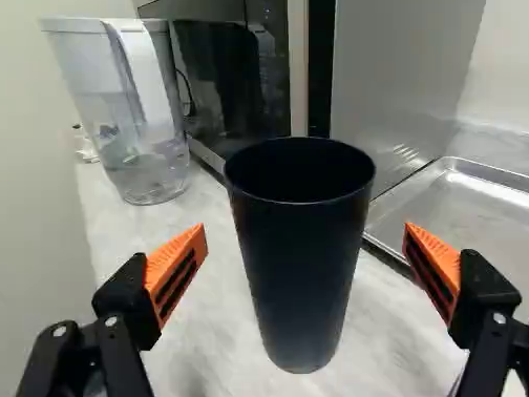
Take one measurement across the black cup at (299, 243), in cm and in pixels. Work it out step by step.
Actual span ≈ 17.6 cm
Edge pixels: (299, 138), (299, 372)
Span in the image = 372 - 138 = 234 px
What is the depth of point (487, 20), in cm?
42.1
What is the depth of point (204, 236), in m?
0.179
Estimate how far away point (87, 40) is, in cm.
26.5
